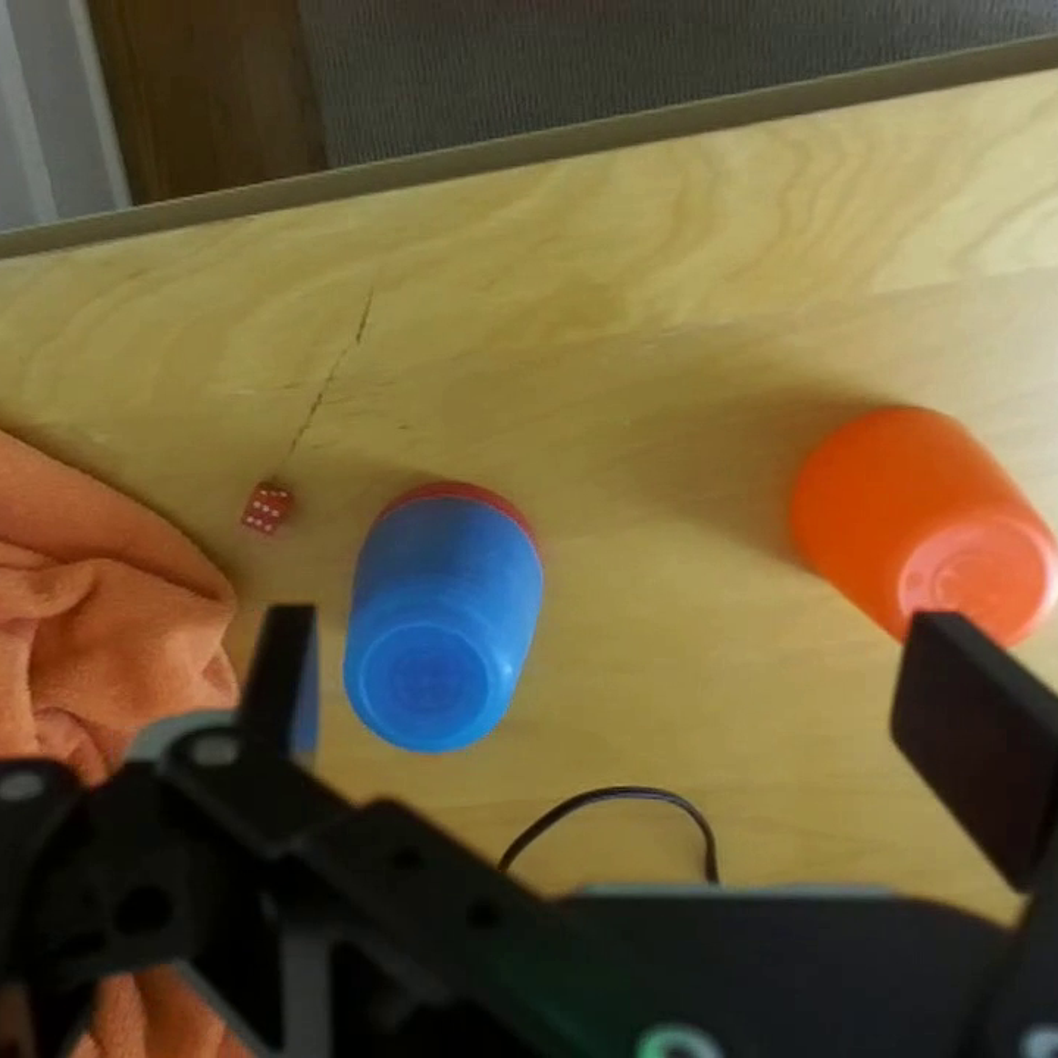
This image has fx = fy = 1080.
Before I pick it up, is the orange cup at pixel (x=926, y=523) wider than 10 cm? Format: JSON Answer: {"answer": false}
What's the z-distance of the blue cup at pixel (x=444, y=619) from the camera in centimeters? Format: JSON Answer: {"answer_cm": 34.6}
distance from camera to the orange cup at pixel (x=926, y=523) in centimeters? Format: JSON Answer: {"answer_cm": 33.4}
